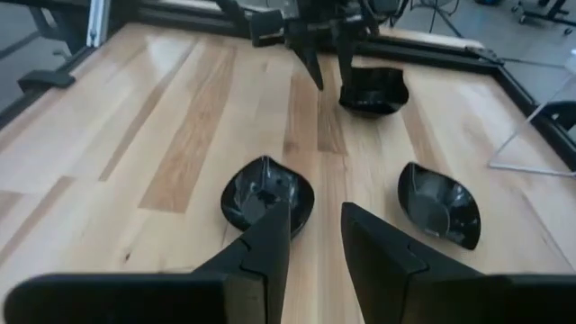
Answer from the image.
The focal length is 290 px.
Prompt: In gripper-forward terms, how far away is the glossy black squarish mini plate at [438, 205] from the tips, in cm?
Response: 18.1 cm.

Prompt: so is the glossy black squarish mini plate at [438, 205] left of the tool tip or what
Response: No.

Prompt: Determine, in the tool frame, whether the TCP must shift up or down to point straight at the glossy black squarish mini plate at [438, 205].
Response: Down.

